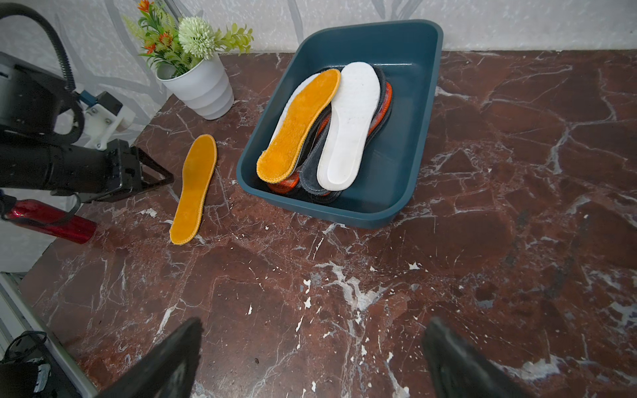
Operator: Is the fuzzy yellow insole near (277, 161) at a distance of at most 20 in from the gripper's fingertips, in a straight line?
Robot: yes
Operator: In image coordinates, must the marble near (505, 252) move up or down to reach the white insole near (355, 102)?
Robot: up
Operator: Tell me: right or left, which direction moves the gripper toward the marble?
Robot: right
Operator: which way does the white insole near (355, 102) need to move to get to the marble? left or right?
Robot: right
